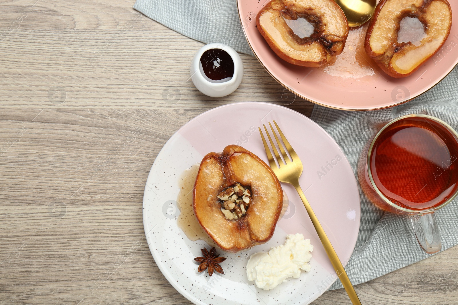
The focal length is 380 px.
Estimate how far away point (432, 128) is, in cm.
34.2
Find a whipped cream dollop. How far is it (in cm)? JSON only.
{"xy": [280, 262], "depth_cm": 35.3}
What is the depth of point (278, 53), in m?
0.349
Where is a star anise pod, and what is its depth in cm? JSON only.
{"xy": [210, 261], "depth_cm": 36.1}
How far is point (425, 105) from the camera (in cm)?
37.8
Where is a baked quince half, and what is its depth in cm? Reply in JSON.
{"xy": [237, 199], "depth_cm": 33.8}
